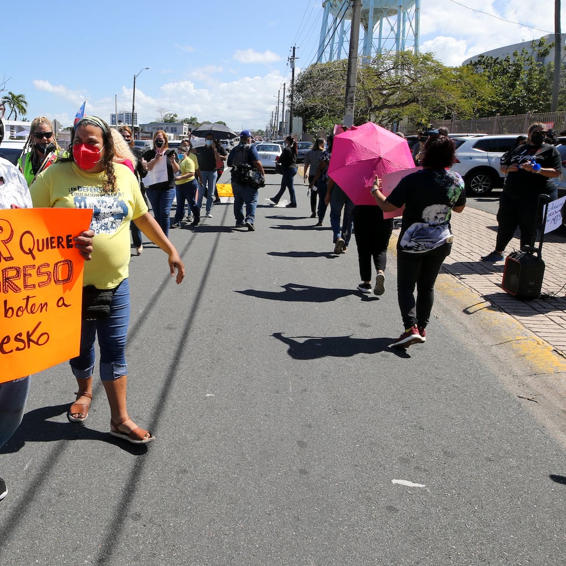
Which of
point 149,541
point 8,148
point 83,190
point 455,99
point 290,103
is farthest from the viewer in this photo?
point 290,103

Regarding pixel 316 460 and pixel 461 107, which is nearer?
pixel 316 460

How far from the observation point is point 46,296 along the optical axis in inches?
107

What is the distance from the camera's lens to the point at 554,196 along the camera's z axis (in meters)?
7.77

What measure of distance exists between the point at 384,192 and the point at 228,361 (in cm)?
237

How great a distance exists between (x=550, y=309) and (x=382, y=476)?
13.4ft

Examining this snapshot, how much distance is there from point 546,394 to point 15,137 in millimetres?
24884

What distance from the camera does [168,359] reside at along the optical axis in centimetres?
474

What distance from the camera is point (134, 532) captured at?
8.69 ft

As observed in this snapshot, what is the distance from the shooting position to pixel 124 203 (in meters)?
3.20

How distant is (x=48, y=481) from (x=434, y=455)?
6.95 feet

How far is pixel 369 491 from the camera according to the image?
304cm

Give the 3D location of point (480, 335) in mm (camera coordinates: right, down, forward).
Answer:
(1911, 512, 5695)

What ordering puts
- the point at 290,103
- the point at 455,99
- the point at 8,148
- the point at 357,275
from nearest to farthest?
the point at 357,275 < the point at 8,148 < the point at 455,99 < the point at 290,103

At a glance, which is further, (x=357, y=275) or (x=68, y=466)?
(x=357, y=275)

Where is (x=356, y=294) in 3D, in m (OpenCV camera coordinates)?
(0.88, 0.14, 7.00)

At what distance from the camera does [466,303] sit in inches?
264

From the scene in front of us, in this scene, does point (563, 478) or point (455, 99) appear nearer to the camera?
point (563, 478)

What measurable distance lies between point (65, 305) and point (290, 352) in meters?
2.50

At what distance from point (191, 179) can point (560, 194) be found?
22.8ft

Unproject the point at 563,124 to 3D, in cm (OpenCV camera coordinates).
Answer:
(931, -525, 1948)

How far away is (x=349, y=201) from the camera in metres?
9.30

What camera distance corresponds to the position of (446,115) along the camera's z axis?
38.1 meters
